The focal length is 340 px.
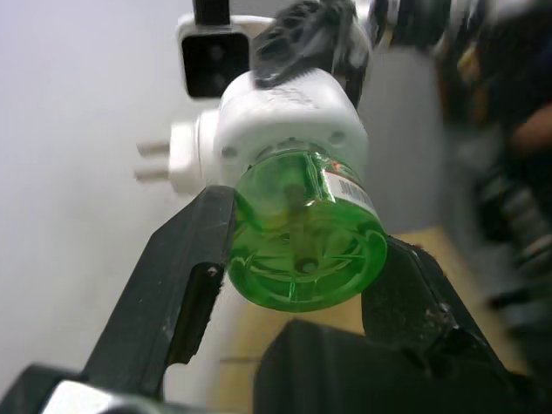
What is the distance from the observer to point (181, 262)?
0.066 metres

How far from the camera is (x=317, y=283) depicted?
97 mm

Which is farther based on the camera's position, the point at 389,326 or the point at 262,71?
the point at 262,71

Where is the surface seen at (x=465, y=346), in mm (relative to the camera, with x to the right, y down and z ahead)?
(38, 28, 69)

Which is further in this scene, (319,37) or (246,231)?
(319,37)

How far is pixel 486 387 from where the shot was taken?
2.42 inches

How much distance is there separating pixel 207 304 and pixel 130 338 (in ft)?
0.050

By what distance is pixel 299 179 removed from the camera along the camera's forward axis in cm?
9.5

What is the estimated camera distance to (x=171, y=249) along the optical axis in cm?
7.0

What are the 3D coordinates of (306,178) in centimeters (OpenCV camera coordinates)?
(0.8, -0.8, 9.5)

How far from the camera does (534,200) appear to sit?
873mm

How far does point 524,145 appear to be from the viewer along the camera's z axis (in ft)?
2.691

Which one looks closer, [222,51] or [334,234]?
[334,234]

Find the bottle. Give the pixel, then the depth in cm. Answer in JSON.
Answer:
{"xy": [305, 241], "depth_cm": 9.0}

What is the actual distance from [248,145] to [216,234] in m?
0.047

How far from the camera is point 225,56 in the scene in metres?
0.209

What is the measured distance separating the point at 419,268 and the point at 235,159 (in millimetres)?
66

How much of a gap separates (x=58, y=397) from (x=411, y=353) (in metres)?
0.059
